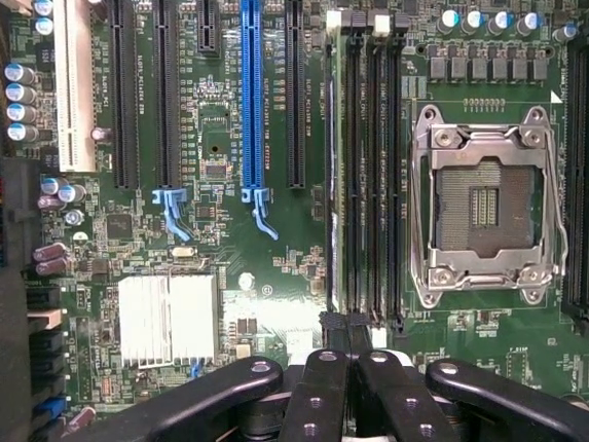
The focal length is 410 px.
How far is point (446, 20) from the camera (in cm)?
19.7
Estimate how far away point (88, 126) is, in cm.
19.1
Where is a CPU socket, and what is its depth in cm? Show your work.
Location: (487, 228)
Endpoints: (485, 125), (490, 289)
Span in the image = √((490 - 485)² + (289 - 125)²) = 164 px
Physical span ≈ 8.4 cm
Depth = focal length × physical span / span in the image = 410 × 8.4 / 164 = 21.0 cm
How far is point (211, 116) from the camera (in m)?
0.20
